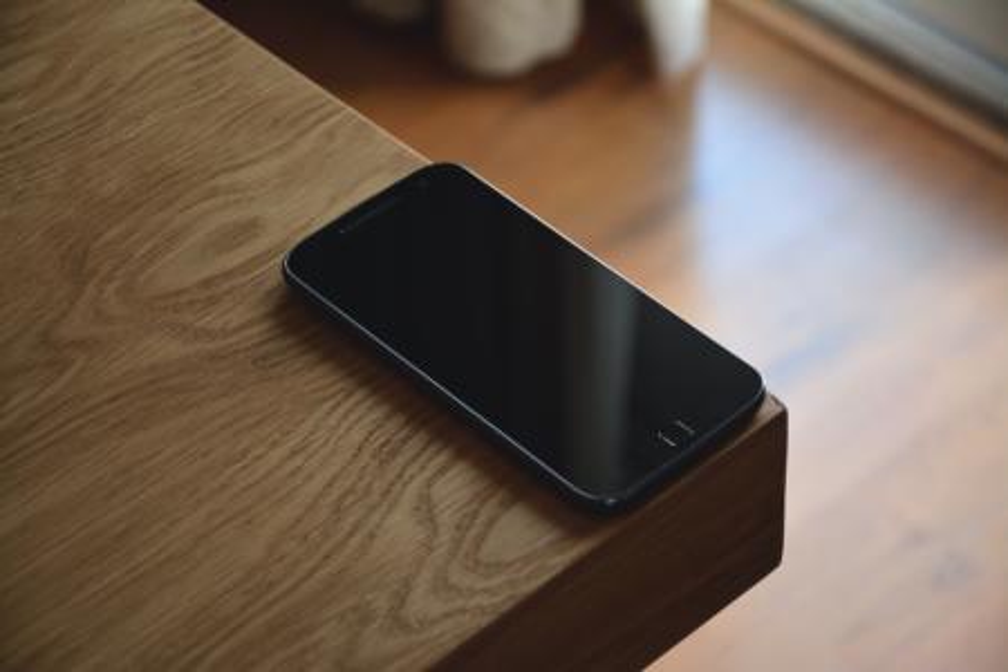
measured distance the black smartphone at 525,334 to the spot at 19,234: 171 millimeters
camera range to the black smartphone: 846 millimeters
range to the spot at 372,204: 884 millimeters
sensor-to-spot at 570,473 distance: 796 millimeters
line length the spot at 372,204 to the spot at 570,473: 133 millimeters
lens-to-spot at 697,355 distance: 832 millimeters
